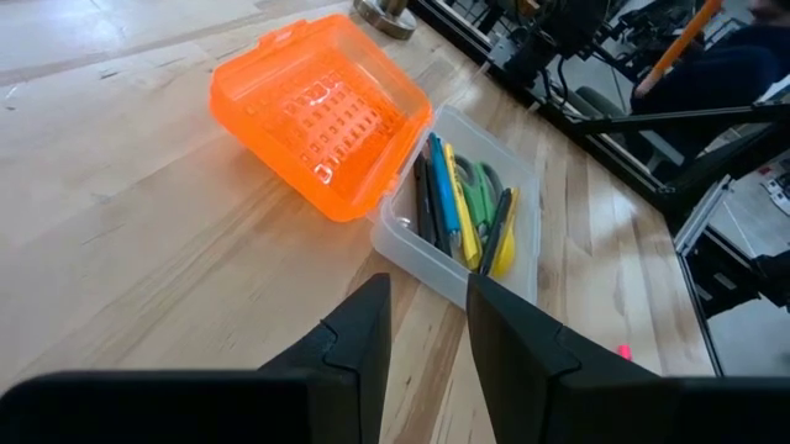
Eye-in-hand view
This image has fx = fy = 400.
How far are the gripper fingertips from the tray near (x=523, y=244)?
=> Around 30.2 centimetres
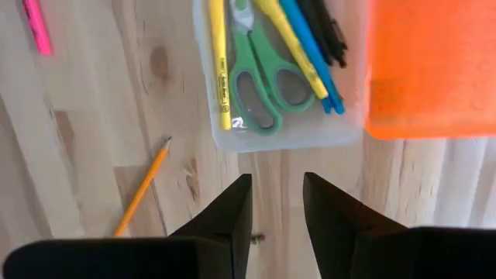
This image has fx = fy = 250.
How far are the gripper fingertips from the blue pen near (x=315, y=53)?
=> Around 14.8 centimetres
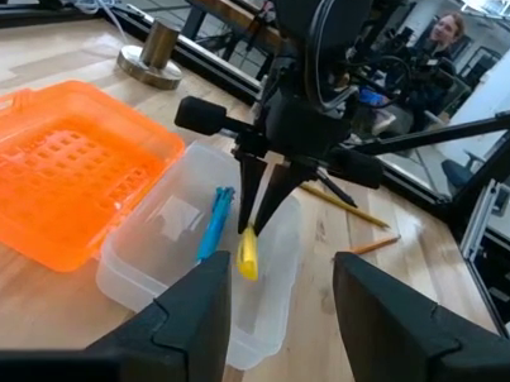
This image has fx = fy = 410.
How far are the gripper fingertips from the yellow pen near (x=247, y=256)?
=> Around 22.1 centimetres
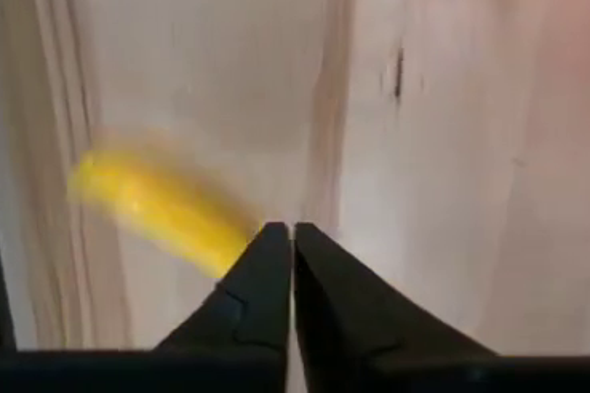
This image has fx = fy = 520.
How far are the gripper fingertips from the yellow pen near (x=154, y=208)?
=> Around 4.8 centimetres
